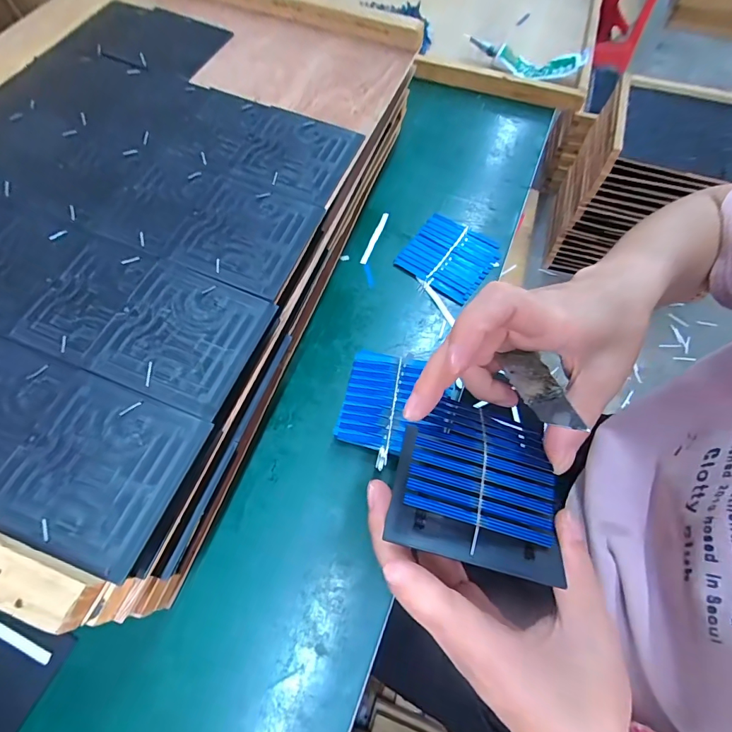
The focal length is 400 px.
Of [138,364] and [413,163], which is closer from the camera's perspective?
[138,364]

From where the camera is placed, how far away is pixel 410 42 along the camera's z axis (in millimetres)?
343

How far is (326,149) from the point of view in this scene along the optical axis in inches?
11.58

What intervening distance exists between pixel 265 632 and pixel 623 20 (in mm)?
2750

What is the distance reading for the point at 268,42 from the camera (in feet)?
1.163

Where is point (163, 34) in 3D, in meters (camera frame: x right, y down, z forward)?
(-0.176, -0.288, 0.344)

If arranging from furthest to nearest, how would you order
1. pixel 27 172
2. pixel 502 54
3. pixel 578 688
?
1. pixel 502 54
2. pixel 27 172
3. pixel 578 688

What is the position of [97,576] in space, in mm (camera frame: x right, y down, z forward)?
(-118, 92, 174)

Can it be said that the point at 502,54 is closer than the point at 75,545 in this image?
No

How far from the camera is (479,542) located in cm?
18.2

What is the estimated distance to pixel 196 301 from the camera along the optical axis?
23.5 centimetres

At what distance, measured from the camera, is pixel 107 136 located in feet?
0.938

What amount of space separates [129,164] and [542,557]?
34.7 cm

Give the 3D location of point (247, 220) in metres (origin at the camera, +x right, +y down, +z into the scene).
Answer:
(-0.078, -0.097, 0.262)

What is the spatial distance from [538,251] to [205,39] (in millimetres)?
1346

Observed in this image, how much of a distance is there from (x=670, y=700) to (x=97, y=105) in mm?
539

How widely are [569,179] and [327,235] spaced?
1287 millimetres

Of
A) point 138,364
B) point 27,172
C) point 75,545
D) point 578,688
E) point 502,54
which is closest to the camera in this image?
point 578,688

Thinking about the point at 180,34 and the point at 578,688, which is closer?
the point at 578,688

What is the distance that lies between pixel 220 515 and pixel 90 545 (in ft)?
0.306

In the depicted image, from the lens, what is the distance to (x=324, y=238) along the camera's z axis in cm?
29.7

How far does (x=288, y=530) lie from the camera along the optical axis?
0.861ft

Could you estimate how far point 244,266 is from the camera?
0.819 ft
